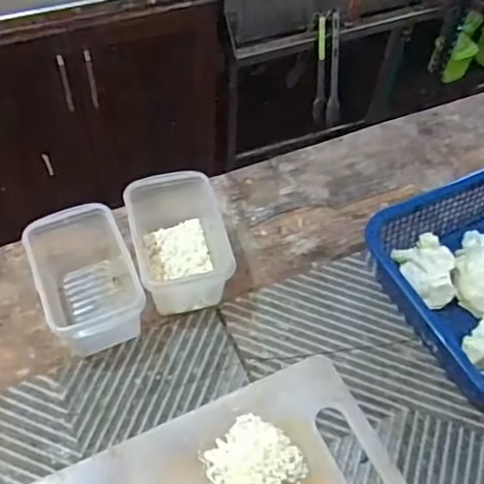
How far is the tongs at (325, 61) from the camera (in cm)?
144.3
